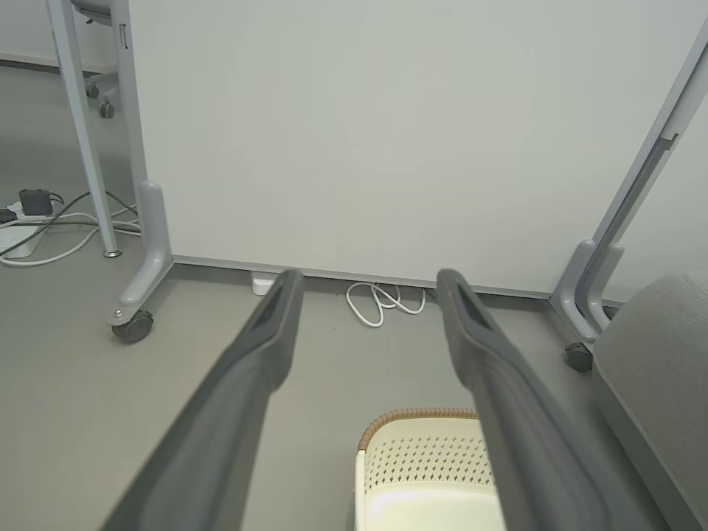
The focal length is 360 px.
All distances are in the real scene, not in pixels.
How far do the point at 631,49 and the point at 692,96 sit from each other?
17.2 cm

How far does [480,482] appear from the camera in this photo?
517mm

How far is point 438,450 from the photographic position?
0.496 metres

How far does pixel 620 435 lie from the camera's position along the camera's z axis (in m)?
0.567

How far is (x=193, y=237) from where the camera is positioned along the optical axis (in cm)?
77.9

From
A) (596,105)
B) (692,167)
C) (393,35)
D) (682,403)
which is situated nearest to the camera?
(682,403)

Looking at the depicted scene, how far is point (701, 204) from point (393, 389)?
797 millimetres

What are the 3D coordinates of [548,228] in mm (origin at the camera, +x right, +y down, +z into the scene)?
(434, -81, 767)

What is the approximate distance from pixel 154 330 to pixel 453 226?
2.082ft

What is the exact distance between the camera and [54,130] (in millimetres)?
1535

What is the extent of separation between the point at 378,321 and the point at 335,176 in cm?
33.7

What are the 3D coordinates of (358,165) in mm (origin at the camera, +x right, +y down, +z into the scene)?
(11, -192, 688)

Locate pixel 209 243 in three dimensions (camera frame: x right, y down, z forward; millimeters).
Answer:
(-304, -48, 787)

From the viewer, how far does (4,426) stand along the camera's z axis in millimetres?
537

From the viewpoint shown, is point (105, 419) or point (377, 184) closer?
point (105, 419)

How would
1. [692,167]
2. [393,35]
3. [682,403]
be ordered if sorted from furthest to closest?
[692,167]
[393,35]
[682,403]

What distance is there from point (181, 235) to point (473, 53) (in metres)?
0.664

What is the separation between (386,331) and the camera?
2.619 ft

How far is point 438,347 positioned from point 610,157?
0.528m

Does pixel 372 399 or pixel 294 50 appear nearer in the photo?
pixel 294 50

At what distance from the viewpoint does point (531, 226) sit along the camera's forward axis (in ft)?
2.502

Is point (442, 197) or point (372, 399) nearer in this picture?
point (372, 399)

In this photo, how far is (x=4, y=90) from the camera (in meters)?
1.847
